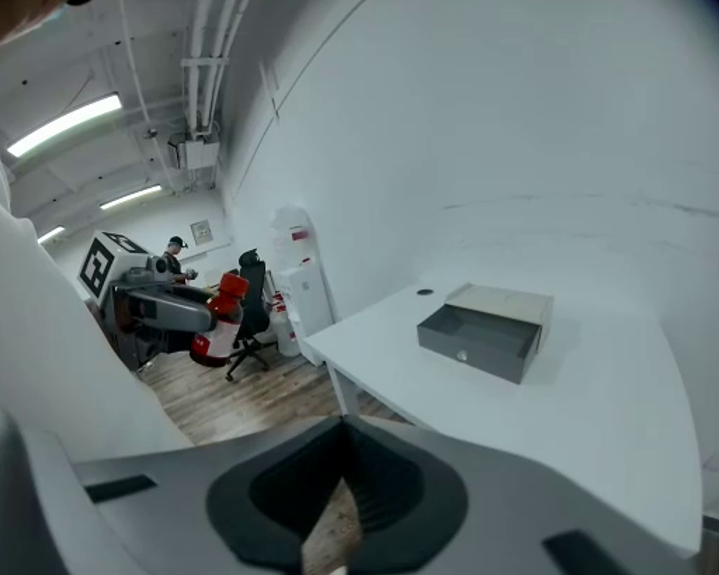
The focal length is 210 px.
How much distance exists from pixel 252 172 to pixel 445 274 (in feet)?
7.45

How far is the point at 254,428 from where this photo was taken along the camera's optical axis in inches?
40.40

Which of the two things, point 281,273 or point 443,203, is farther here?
point 281,273

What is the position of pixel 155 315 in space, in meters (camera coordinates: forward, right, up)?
(0.152, -0.197, -0.022)

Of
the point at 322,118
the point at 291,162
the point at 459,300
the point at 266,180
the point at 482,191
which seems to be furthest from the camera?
the point at 266,180

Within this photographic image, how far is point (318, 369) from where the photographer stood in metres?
1.58

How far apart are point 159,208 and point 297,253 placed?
4375 millimetres

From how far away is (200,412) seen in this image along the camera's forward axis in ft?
3.70

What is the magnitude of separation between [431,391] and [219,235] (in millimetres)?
4917

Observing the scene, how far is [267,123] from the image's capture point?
1.49 meters

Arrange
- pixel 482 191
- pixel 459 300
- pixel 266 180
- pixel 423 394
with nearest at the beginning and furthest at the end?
pixel 423 394, pixel 459 300, pixel 482 191, pixel 266 180

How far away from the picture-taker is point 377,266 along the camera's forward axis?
1.07m

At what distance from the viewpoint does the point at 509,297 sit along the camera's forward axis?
0.43 metres

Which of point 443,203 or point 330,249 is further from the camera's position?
point 330,249

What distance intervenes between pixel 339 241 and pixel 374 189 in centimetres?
40.2

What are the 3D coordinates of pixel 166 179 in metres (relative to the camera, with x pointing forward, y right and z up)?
(2.940, -3.571, 2.181)

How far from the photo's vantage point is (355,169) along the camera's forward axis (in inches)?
38.38

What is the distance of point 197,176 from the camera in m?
3.38

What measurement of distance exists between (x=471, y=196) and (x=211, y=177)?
5.00 meters

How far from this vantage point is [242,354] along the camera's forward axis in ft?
5.26

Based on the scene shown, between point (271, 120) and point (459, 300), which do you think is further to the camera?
point (271, 120)

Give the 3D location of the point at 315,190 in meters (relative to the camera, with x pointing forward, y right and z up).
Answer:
(1.284, -0.271, 0.617)

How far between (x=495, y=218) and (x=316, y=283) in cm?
116.0
